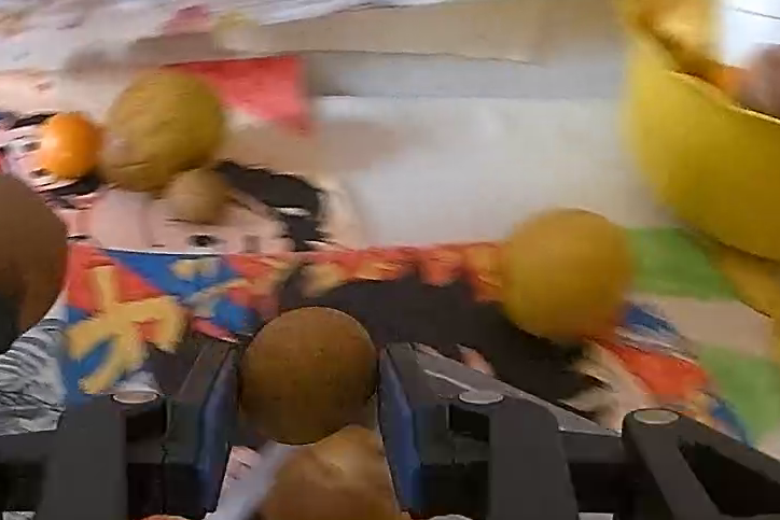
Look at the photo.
If a sheet slid horizontally across the camera's lens and covered the small round fruit seen at 565,263 before the larger fruit seen at 164,122, which side did it come in from, left or right?
(A) right
(B) left

A

If the larger fruit seen at 164,122 is towed to the right on screen, is it being pulled toward the small round fruit seen at 565,263?
(A) no
(B) yes

B

